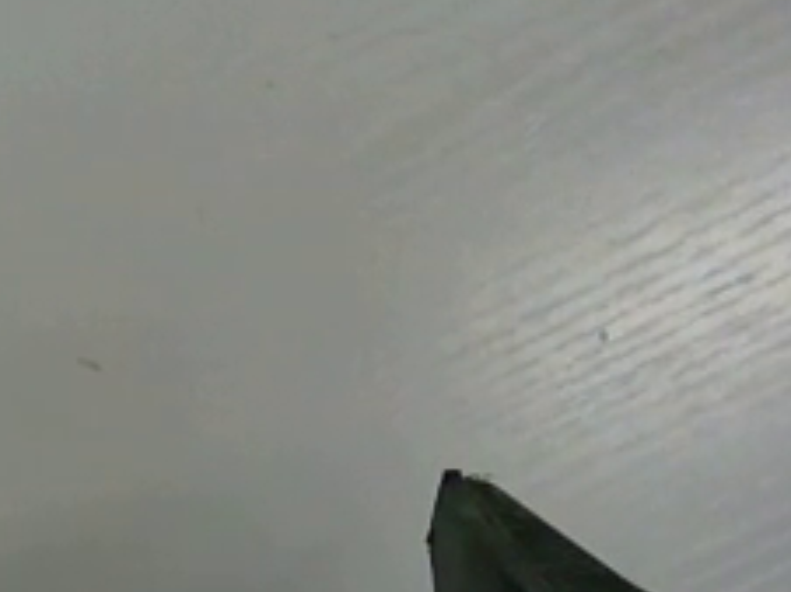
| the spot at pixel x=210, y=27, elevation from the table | 0.000 m. |
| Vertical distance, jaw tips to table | 0.087 m. |
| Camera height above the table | 0.235 m. |
